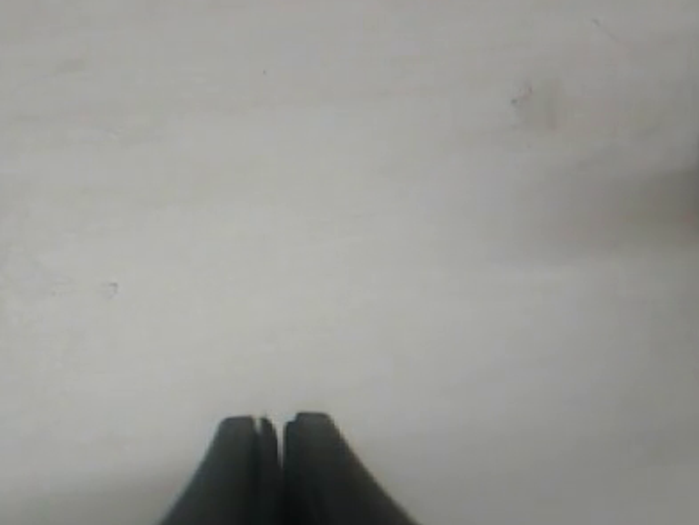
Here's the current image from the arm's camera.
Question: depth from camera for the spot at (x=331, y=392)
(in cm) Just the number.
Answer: 24.8

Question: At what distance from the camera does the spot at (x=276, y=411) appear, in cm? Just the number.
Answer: 24.4

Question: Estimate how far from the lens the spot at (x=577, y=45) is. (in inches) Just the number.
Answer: 11.1

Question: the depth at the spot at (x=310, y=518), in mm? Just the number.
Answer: 88

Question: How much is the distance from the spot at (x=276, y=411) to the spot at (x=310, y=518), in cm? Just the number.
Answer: 15.8

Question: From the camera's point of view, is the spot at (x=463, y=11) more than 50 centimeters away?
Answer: no

